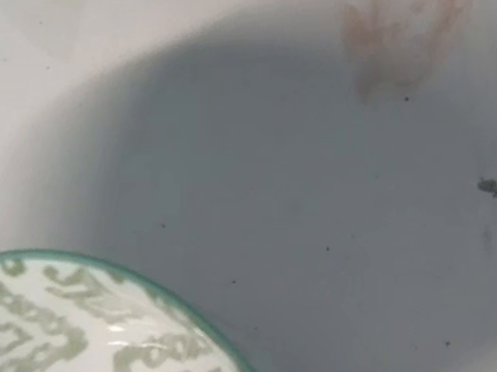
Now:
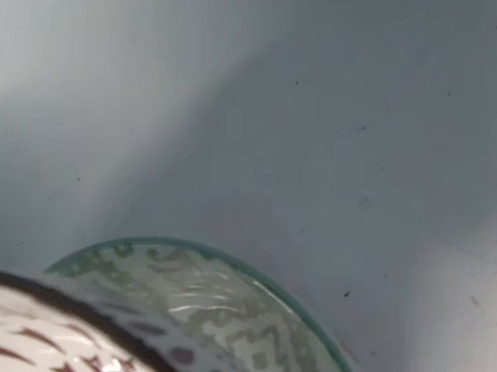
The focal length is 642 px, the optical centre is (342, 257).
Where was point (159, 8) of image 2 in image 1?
[16, 132]
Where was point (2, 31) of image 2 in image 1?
out of view
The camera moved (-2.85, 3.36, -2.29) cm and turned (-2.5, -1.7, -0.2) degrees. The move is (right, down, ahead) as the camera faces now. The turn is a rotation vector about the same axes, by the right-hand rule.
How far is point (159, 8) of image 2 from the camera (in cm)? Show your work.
Match in image 1: (16, 132)
Lens distortion: small, but non-square pixels can throw off triangulation
Depth ≈ 20.9 cm
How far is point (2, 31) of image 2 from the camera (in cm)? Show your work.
Match in image 1: out of view, so can't triangulate
Depth ≈ 23.2 cm
